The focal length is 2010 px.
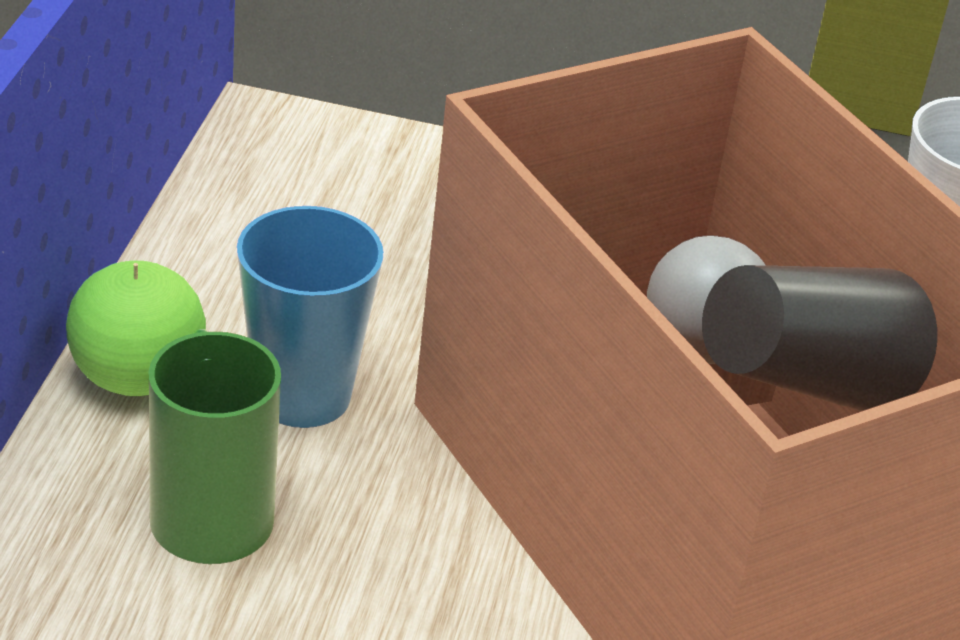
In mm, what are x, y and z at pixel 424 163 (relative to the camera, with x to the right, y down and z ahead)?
(-39, -109, 1402)

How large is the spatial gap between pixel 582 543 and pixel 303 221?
25.8 cm

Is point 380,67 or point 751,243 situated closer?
point 751,243

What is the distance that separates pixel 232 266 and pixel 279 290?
19.5 centimetres

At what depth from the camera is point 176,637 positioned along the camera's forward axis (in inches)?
41.27

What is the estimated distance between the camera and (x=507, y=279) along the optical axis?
105.9 cm

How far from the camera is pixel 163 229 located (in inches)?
51.77

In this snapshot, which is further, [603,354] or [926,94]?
[926,94]

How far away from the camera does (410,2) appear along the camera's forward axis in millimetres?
3227

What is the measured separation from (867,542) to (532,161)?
0.972 ft

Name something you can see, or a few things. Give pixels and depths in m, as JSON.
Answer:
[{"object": "cup", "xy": [823, 331], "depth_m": 0.968}]

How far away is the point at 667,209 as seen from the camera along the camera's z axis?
120.6 centimetres

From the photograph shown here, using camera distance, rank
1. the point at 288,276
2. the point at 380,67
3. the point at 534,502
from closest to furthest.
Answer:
1. the point at 534,502
2. the point at 288,276
3. the point at 380,67

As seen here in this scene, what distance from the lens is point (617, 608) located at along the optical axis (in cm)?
104.1

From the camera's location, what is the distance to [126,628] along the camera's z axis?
3.444 ft

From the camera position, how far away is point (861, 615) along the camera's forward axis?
100.4 cm

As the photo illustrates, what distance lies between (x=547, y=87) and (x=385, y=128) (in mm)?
353

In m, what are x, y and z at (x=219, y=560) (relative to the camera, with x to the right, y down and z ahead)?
(-0.141, 0.130, 1.090)
